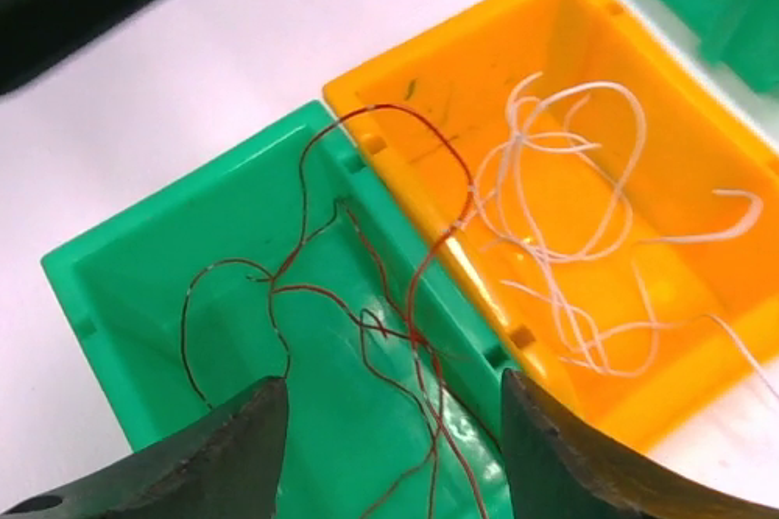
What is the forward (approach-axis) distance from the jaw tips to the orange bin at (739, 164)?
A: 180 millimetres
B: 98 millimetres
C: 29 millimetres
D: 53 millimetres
B
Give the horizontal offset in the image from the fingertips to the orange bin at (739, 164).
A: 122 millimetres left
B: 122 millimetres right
B
